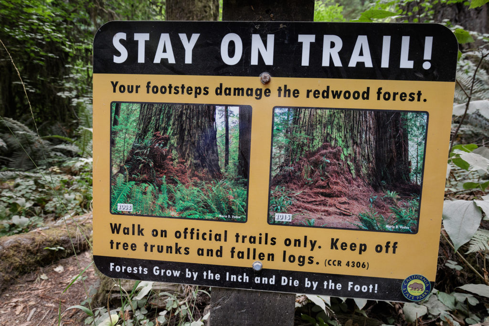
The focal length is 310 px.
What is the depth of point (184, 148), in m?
0.398
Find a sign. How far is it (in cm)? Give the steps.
Pixel: (271, 153)
Endpoints: (93, 148), (445, 161)
Span in the image = sqrt((445 - 93)**2 + (161 - 148)**2) = 352 px
Physical span ~ 44.0 cm
Distance from the camera = focal length * physical span / span in the image = 310 * 44.0 / 352 = 38.8 cm
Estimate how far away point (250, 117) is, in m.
0.385
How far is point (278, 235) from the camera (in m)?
0.391
